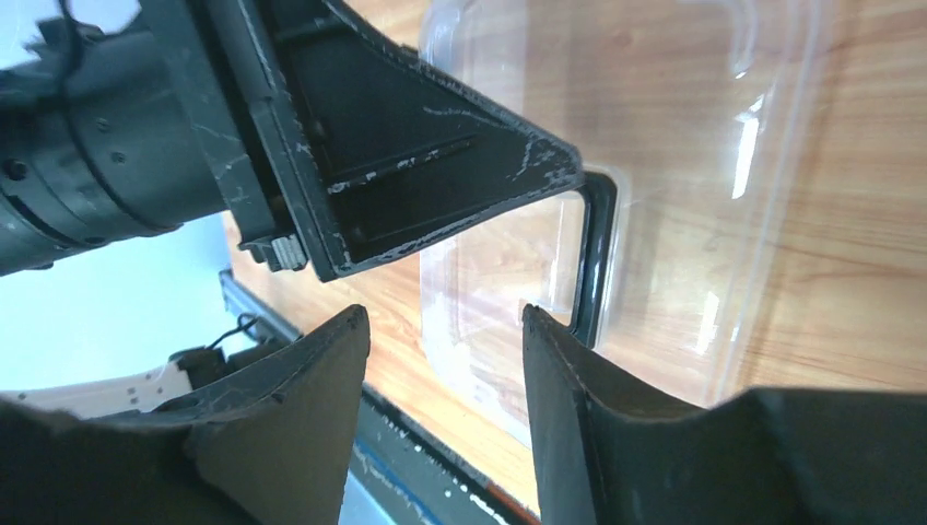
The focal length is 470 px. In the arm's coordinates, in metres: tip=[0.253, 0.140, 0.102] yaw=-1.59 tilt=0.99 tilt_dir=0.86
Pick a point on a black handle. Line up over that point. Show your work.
Black handle: pixel (600, 190)
Spot straight below the gripper: (577, 267)
Error right in the image ≈ 0.007 m
Error up in the image ≈ 0.032 m
Image right, in the arm's axes = (cos(yaw), sin(yaw)) = (cos(-1.59), sin(-1.59)) = (-0.019, -1.000)
Image up, in the arm's axes = (-sin(yaw), cos(yaw)) = (1.000, -0.019)
Move = error right * image right + error up * image up = 0.007 * (-0.019, -1.000) + 0.032 * (1.000, -0.019) = (0.032, -0.008) m
Goal = tip + move = (0.253, 0.140) + (0.032, -0.008) = (0.285, 0.132) m
Length of the move = sqrt(0.032^2 + (-0.008)^2) = 0.033 m
Lined up before the move (within 0.02 m)? 0.033 >= 0.02, so no
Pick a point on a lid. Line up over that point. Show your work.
Lid: pixel (667, 82)
Spot straight below the gripper: (577, 267)
Error right in the image ≈ 0.019 m
Error up in the image ≈ 0.070 m
Image right, in the arm's axes = (cos(yaw), sin(yaw)) = (cos(-1.59), sin(-1.59)) = (-0.019, -1.000)
Image up, in the arm's axes = (-sin(yaw), cos(yaw)) = (1.000, -0.019)
Move = error right * image right + error up * image up = 0.019 * (-0.019, -1.000) + 0.070 * (1.000, -0.019) = (0.070, -0.020) m
Goal = tip + move = (0.253, 0.140) + (0.070, -0.020) = (0.323, 0.120) m
Length of the move = sqrt(0.070^2 + (-0.020)^2) = 0.073 m
Lined up before the move (within 0.02 m)? 0.073 >= 0.02, so no
